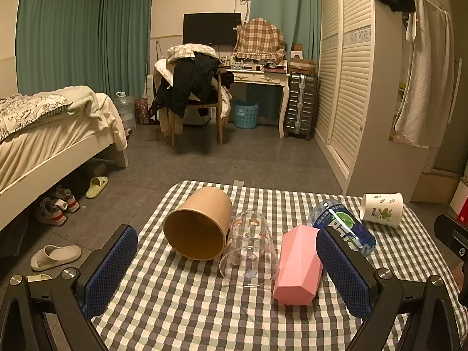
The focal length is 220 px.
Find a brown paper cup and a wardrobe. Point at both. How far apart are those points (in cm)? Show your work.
Brown paper cup: pixel (199, 224), depth ≈ 34.8 cm
Wardrobe: pixel (348, 82), depth ≈ 147.3 cm
Gap across the image ≈ 127.6 cm
Depth gap = 147.3 - 34.8 = 112.5 cm
Straight-line distance = √(gap across the image² + depth gap²) = √(127.6² + 112.5²) = 170.1 cm
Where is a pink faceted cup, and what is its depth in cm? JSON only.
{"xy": [298, 266], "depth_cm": 22.8}
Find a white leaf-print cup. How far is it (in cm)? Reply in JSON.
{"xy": [382, 210], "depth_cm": 33.4}
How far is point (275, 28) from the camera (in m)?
2.188
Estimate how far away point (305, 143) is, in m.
2.252
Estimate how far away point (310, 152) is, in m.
2.042
